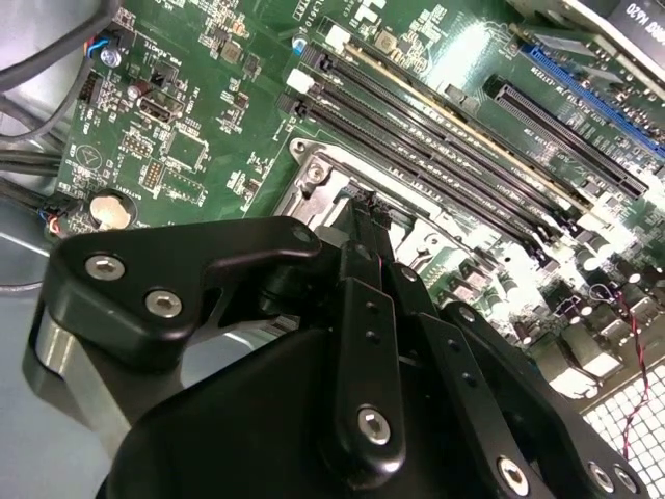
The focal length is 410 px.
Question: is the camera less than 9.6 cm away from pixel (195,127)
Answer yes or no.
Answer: No

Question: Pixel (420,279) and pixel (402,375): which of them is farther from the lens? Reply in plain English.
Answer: Pixel (420,279).

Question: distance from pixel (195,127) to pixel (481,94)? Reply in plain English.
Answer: About 12.8 cm apart.

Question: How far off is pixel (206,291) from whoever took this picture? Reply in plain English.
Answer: 9.2 cm or so.

